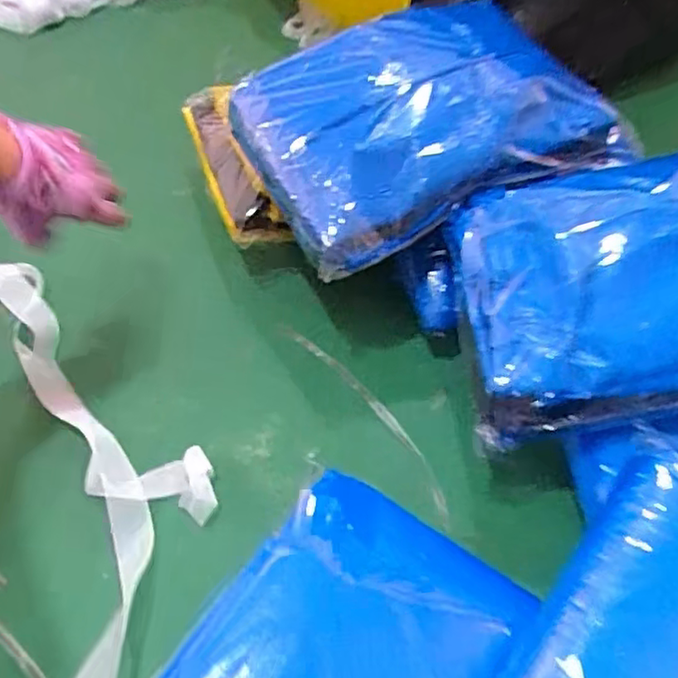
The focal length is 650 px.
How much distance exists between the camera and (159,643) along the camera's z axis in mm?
502

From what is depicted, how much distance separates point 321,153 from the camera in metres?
0.592

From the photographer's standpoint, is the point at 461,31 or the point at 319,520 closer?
the point at 319,520

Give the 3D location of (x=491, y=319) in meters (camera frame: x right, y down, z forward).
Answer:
(0.116, -0.015, 0.495)

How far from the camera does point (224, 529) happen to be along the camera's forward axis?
527 millimetres

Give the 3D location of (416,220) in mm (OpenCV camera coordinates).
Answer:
(68, -105, 578)

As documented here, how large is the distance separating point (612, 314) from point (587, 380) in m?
0.053

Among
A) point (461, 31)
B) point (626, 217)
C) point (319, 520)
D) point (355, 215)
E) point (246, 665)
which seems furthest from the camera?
point (461, 31)

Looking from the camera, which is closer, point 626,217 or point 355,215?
point 626,217

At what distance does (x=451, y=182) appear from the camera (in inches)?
22.84

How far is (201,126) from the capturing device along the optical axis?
0.786 metres

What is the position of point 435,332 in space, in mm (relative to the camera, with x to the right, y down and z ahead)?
(93, -6, 629)

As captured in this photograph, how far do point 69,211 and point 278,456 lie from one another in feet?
0.864

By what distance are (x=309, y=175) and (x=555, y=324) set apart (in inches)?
10.08

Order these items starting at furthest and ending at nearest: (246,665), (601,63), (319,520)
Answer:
(601,63) > (319,520) > (246,665)

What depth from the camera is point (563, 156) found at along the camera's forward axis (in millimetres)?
600

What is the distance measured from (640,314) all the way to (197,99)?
0.548 m

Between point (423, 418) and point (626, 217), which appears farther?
point (423, 418)

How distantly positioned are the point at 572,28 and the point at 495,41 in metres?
0.388

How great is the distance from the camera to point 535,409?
1.555ft

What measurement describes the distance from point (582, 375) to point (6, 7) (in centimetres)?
115.8

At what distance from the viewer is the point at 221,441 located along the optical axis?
1.860ft

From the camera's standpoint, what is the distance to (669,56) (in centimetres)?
100.3
